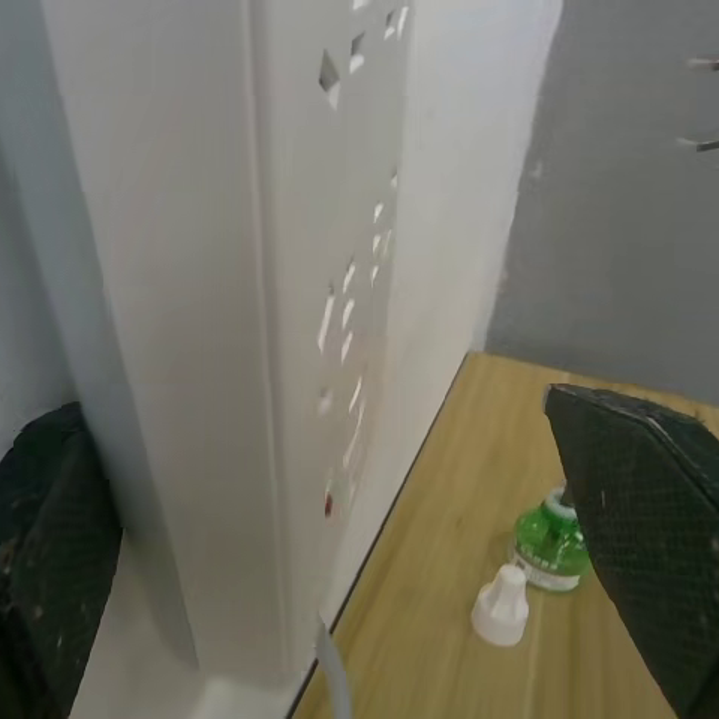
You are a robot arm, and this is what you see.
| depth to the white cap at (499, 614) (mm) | 300 |
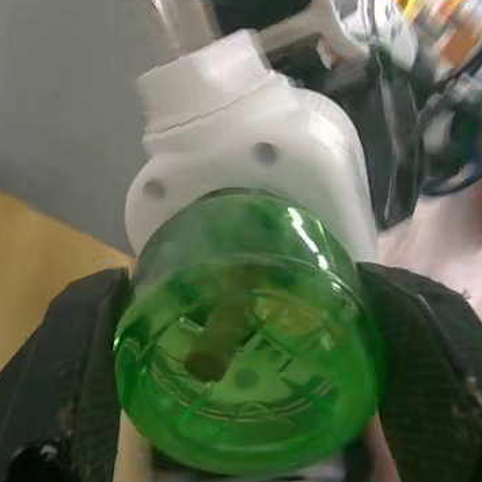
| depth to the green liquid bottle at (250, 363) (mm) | 84 |
